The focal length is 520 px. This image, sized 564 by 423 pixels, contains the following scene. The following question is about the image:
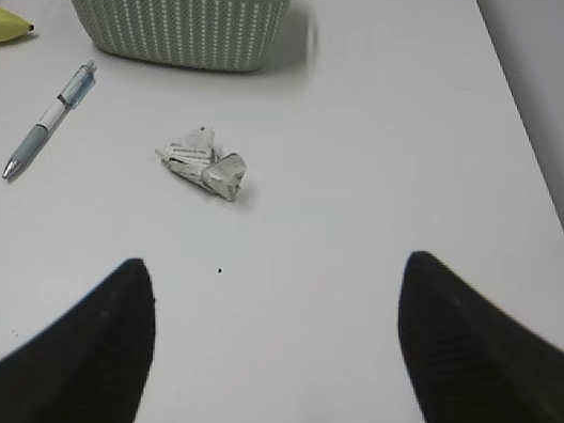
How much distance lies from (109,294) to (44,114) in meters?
0.387

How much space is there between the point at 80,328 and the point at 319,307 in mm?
295

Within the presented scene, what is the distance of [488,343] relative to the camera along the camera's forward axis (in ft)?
0.272

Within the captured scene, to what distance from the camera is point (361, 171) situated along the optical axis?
1.482 ft

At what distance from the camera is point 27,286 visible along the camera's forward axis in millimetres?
358

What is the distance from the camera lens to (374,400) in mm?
340

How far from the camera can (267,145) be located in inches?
18.00

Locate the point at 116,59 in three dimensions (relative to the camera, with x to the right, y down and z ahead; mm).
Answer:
(-158, -146, 500)

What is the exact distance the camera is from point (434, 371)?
0.103 metres

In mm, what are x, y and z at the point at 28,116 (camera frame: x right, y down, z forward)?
(-214, -80, 445)

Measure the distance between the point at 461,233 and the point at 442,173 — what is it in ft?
0.206

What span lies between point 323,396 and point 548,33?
0.431 m

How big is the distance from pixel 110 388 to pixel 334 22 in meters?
0.548

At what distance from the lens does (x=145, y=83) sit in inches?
19.08

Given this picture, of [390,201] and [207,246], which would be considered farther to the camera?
[390,201]

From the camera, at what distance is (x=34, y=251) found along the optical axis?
37.3cm

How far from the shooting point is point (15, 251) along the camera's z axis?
0.372 m

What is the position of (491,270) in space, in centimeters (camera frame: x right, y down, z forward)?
(16.1, 4.5, 40.6)

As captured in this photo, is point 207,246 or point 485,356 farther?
point 207,246

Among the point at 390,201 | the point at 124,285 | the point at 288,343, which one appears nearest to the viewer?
the point at 124,285

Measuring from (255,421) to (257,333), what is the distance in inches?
2.15

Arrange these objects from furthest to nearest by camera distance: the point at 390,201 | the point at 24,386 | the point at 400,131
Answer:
the point at 400,131
the point at 390,201
the point at 24,386

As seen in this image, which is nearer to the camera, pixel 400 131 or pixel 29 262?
pixel 29 262
